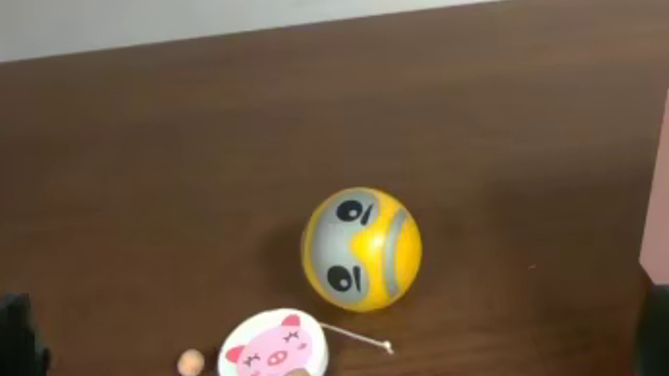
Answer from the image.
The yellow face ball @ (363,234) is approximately 5.5cm in width.
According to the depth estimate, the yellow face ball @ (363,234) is 28.2cm from the camera.
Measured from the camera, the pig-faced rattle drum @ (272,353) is 28.3cm away.
